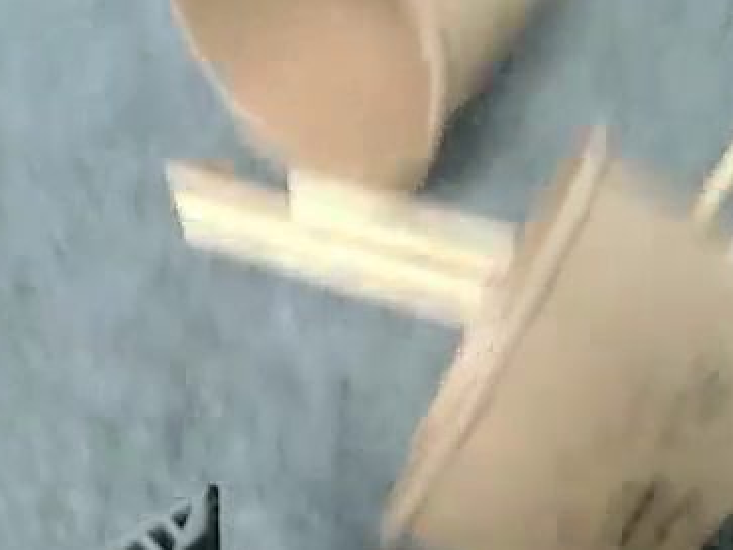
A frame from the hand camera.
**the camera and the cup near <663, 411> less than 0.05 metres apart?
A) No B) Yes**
A) No

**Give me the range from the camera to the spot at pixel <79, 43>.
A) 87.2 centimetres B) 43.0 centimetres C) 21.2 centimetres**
C) 21.2 centimetres

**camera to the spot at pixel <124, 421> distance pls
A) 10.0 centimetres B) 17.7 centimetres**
B) 17.7 centimetres

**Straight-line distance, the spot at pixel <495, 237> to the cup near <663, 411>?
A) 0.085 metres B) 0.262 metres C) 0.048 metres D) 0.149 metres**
A) 0.085 metres

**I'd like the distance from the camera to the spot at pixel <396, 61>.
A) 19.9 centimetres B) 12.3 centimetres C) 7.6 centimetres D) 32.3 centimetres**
A) 19.9 centimetres

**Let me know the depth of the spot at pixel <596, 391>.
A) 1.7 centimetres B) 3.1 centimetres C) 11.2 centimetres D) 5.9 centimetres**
C) 11.2 centimetres

